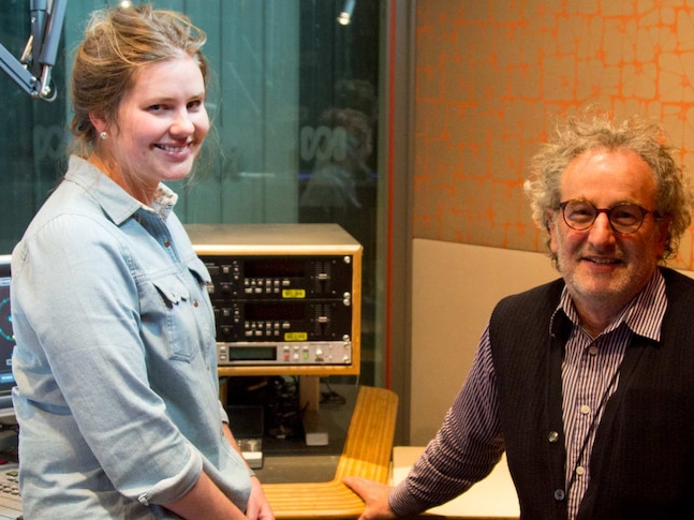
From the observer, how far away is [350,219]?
3.20 metres

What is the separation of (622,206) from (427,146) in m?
1.48

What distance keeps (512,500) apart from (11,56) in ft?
4.64

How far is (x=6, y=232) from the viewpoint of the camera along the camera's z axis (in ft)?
9.90

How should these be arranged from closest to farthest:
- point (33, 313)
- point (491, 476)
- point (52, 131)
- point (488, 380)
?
1. point (33, 313)
2. point (488, 380)
3. point (491, 476)
4. point (52, 131)

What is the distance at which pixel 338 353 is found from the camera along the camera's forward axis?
2.12 meters

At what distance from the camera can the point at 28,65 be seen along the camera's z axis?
6.55 ft

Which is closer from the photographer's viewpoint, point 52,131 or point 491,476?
point 491,476

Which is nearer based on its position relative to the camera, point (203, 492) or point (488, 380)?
point (203, 492)

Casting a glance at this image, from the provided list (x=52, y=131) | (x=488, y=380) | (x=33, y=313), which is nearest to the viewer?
(x=33, y=313)

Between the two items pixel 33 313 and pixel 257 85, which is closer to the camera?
pixel 33 313

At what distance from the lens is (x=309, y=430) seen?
7.23 ft

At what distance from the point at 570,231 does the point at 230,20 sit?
6.32 ft

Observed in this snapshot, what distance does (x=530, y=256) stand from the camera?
2.63 meters

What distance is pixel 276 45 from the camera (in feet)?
10.2

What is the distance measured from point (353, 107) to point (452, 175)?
50 cm

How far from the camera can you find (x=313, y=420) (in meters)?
2.28

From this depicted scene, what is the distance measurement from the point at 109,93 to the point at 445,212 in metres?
1.68

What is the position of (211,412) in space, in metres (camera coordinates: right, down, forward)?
(-0.21, 0.24, 1.43)

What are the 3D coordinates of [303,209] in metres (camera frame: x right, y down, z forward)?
(-0.15, -0.17, 3.19)

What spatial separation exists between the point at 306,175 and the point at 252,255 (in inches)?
44.5

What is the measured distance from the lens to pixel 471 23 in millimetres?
2743

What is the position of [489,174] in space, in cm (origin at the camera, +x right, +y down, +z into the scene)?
(43, -26, 274)
